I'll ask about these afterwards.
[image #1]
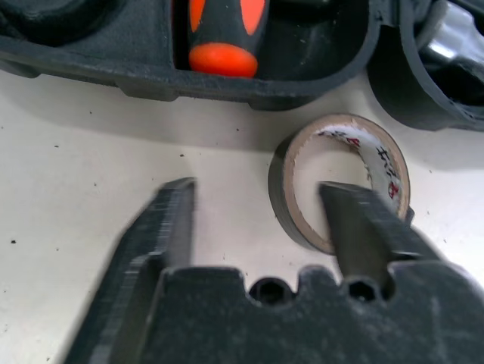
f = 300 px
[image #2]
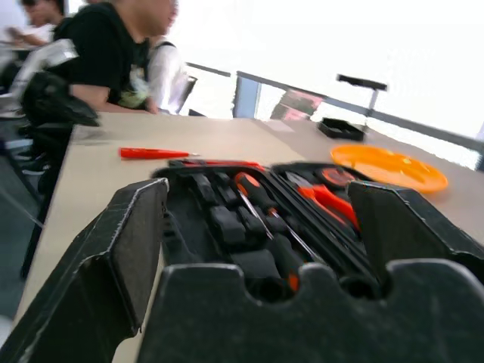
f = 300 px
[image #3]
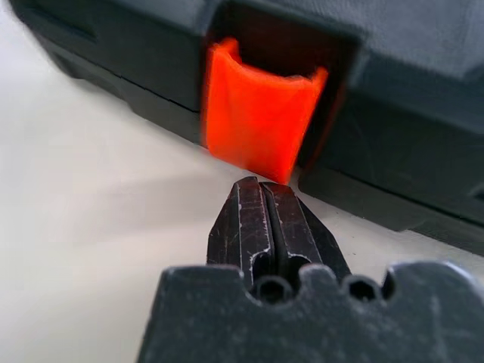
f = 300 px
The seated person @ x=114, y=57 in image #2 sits 87.4 centimeters from the camera.
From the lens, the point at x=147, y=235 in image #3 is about 10.0 centimeters away.
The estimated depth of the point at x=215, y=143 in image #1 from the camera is 11.6 centimeters.
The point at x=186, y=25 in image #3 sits 6.7 centimeters from the camera.
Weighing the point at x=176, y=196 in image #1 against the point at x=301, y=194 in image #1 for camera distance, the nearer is the point at x=176, y=196 in image #1.
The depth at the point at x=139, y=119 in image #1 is 11.1 centimeters.
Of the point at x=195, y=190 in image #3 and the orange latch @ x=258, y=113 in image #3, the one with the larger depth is the point at x=195, y=190 in image #3.
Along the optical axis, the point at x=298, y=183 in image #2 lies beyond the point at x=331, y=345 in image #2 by 34.0 centimeters.
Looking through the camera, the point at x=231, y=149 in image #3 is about 9.1 centimeters away.
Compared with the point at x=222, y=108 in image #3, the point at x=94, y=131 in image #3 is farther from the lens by 4.0 centimeters.
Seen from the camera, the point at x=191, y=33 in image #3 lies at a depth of 6.8 centimeters.
